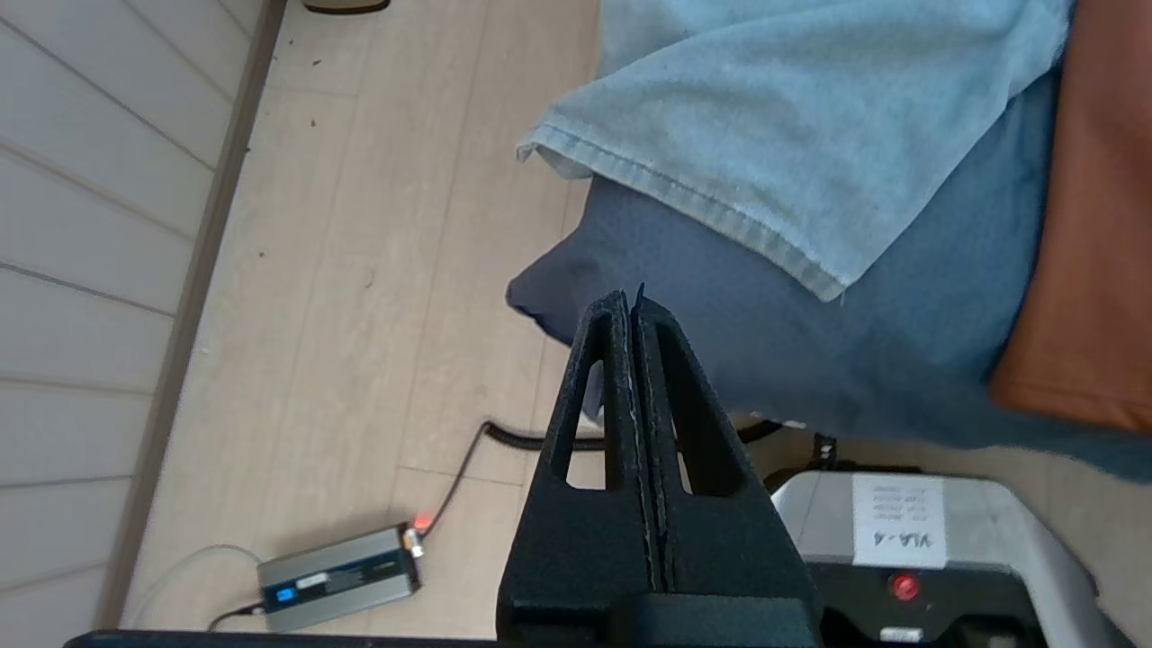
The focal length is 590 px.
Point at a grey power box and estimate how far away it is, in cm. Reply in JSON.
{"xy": [337, 575], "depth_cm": 92.6}
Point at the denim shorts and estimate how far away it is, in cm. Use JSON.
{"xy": [783, 126], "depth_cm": 35.2}
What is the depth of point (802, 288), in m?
0.382
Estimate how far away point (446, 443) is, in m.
1.038
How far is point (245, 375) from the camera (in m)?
1.120
